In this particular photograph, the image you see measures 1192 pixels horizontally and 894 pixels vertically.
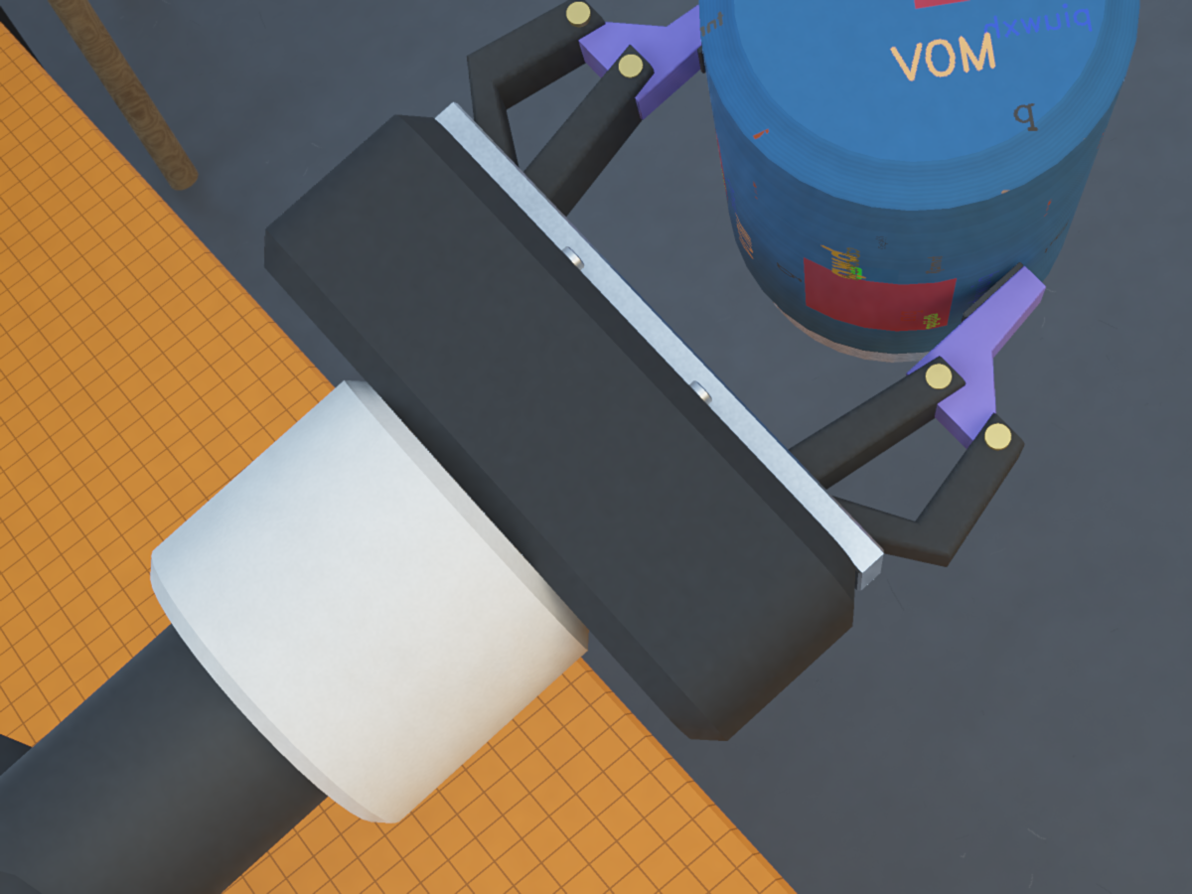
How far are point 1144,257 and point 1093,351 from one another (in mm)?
92

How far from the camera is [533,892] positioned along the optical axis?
548 millimetres

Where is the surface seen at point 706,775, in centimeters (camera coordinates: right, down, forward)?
(7.4, 21.9, 131.5)

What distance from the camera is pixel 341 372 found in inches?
63.55

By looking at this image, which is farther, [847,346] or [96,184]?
[96,184]

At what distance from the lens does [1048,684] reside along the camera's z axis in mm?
1284

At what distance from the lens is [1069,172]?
32.6 cm

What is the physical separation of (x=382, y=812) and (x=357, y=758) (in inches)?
0.64

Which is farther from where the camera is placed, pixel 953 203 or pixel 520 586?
pixel 520 586

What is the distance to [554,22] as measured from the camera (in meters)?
0.38

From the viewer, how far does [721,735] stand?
35.0 cm

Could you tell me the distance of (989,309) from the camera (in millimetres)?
357

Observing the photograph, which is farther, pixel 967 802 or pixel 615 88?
pixel 967 802

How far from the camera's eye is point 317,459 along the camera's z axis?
0.34 m

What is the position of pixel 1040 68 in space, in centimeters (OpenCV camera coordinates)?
(7.0, -6.0, 31.0)

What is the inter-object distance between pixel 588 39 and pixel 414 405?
0.274 ft

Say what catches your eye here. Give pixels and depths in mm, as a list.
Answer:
- jar (906, 150): 310 mm

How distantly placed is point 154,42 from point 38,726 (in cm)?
141.5
